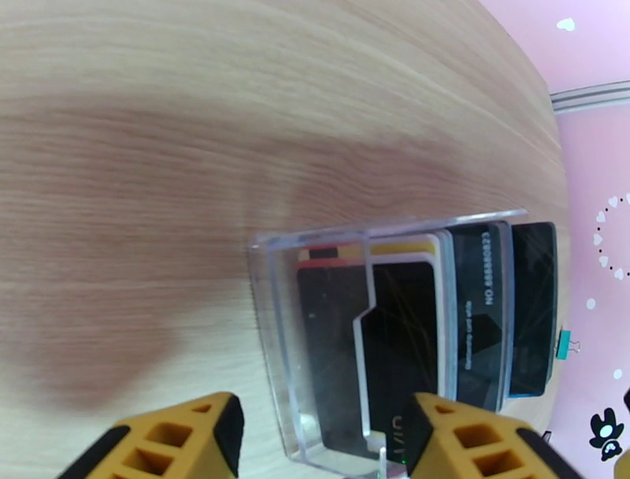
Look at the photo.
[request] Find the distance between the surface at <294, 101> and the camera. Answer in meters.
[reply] 0.137 meters, roughly.
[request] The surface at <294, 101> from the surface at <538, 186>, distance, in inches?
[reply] Roughly 13.5 inches in a straight line.
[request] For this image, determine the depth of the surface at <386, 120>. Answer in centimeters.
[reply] The depth is 17.1 centimeters.
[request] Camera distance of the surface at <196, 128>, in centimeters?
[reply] Estimated at 11.2 centimeters.
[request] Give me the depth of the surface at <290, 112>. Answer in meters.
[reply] About 0.136 meters from the camera.
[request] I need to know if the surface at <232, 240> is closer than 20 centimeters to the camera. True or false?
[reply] true
